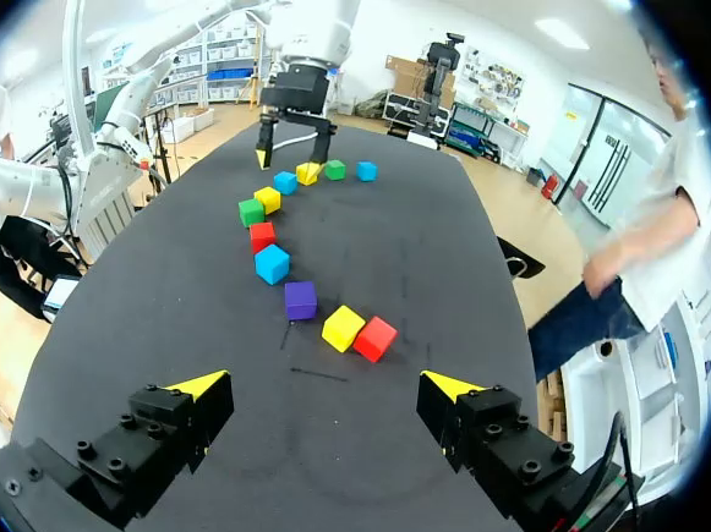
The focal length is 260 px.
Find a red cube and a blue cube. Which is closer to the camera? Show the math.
Red cube: at (371, 343), depth ~ 24.3 cm
Blue cube: at (271, 259), depth ~ 29.1 cm
Comparison: 24.3 < 29.1
Closer: red cube
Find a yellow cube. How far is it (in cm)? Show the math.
Position in the image: (342, 327)
Edges: (329, 344), (354, 312)
Span in the image = sqrt((354 - 329)**2 + (344 - 312)**2) = 41 px
True span ~ 4.2 cm
Distance from the camera = focal length * true span / span in the image = 260 * 4.2 / 41 = 26.6 cm
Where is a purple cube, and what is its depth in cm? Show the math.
Position in the image: (300, 292)
Edges: (301, 283), (301, 319)
Span in the image = 319 - 283 = 36 px
True span ~ 3.9 cm
Distance from the camera = focal length * true span / span in the image = 260 * 3.9 / 36 = 28.2 cm
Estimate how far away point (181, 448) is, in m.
0.055
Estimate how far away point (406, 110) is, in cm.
282.3
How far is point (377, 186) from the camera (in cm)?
49.2
